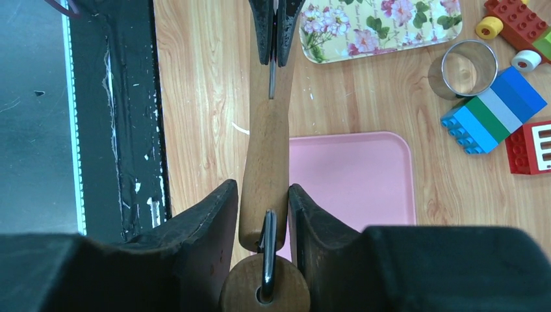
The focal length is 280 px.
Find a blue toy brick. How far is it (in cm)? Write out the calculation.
Pixel: (471, 134)
Edge pixels: (449, 111), (486, 152)
Apparent size = √((486 − 449)² + (152 − 111)²) = 55 px
Physical size ≈ 6.8 cm
Distance = focal length × physical size ÷ apparent size = 280 × 6.8 ÷ 55 = 34.6 cm
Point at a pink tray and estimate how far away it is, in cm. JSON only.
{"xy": [351, 168], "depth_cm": 38.1}
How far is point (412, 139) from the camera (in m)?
0.380
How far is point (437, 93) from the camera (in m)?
0.376
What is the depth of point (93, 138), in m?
0.395
